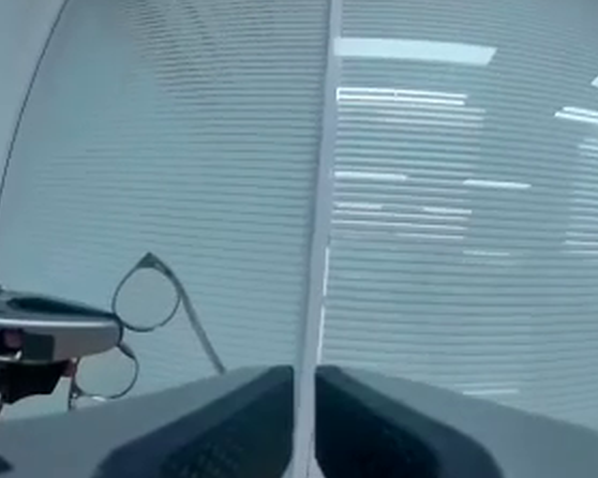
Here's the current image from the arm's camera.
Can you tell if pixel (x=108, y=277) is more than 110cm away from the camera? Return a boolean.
False

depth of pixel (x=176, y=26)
83.3cm.

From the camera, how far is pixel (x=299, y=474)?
69.6cm.

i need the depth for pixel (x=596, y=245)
65.4cm.

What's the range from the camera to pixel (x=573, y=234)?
66.5cm.

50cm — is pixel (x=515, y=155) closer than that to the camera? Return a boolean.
False

